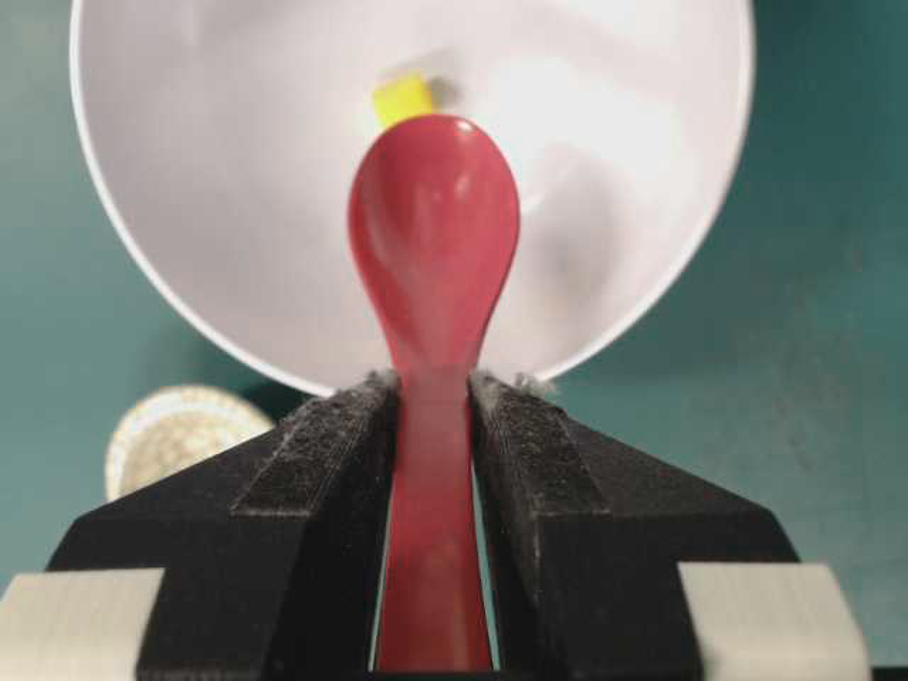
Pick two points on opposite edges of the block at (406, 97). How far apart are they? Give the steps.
Physical size: about 1.5 cm
Opposite edges: (375, 109), (431, 88)
Size in pixels = sqrt((431 - 375)^2 + (109 - 88)^2) = 60 px
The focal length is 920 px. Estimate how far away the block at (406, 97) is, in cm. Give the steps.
Depth = focal length * physical size / size in pixels = 920 * 1.5 / 60 = 23.0 cm
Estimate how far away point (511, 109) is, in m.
0.25
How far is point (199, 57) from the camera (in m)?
0.23
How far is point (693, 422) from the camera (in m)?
0.28
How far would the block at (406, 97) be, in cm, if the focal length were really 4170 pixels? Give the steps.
Depth = focal length * physical size / size in pixels = 4170 * 1.5 / 60 = 104.2 cm
